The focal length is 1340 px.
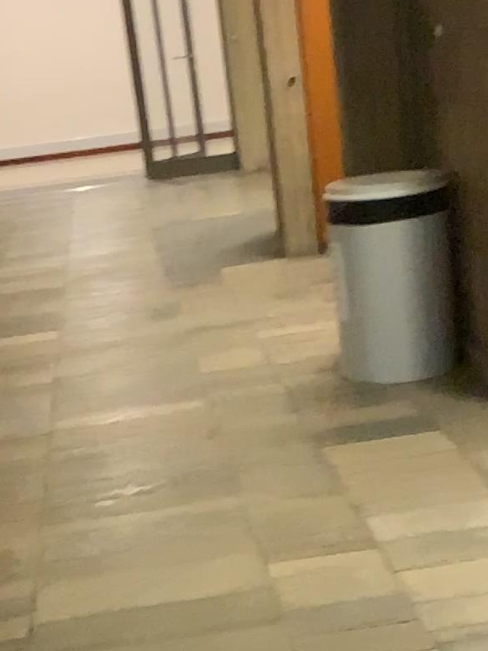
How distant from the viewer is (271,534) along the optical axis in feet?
11.7

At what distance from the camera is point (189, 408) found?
4817mm

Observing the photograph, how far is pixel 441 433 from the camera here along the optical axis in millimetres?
4248

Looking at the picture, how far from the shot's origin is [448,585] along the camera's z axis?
3129mm

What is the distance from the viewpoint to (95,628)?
3.12m

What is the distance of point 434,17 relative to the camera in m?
4.92

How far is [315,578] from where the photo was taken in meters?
3.26
